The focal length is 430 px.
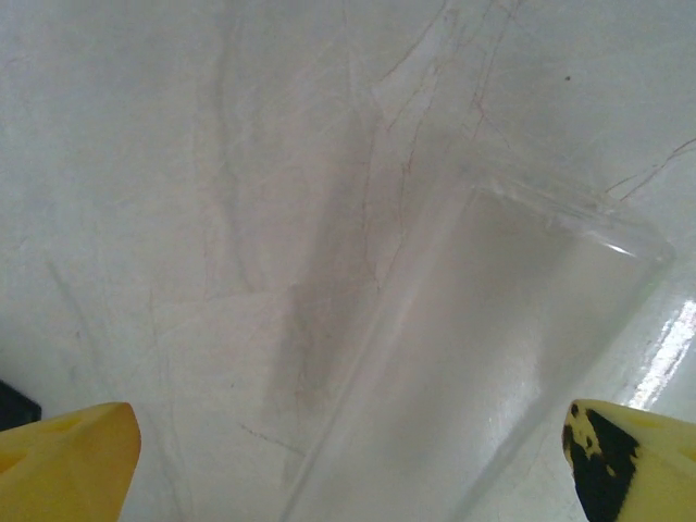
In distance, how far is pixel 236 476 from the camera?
24.2 cm

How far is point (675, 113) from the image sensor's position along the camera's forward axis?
0.12 metres

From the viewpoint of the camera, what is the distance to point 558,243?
0.473 feet

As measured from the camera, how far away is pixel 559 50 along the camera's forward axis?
0.13 metres

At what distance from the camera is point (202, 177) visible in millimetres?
183

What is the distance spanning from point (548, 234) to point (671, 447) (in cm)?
8.7

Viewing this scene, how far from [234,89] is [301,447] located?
0.17m

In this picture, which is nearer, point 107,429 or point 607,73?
point 107,429

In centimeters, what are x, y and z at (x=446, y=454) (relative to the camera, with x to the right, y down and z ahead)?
(4.6, 8.5, 18.8)

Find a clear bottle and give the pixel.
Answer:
(479, 360)

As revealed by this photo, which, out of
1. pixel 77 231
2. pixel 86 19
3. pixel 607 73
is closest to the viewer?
pixel 607 73

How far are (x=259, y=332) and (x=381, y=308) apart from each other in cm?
6.2

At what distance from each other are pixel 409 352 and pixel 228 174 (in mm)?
105

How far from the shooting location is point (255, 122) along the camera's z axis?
0.17 meters

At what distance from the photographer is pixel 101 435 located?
8.0 cm

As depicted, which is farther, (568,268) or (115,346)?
(115,346)

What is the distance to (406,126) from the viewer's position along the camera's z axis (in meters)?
0.15

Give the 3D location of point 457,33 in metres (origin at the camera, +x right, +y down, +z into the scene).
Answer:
(0.036, -0.072, 0.134)
